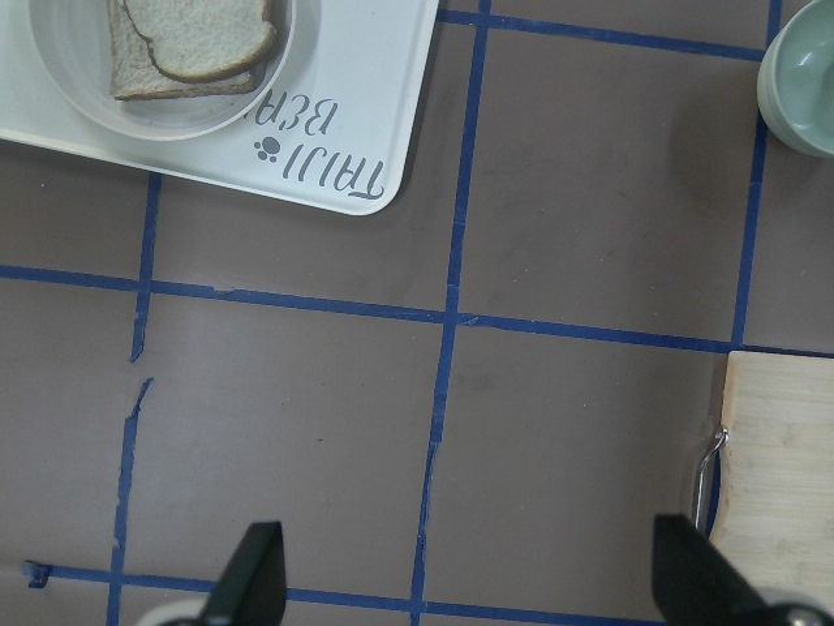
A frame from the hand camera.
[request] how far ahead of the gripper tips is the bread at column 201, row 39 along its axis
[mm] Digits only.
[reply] 302
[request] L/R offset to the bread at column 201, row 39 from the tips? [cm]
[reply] left by 17.0
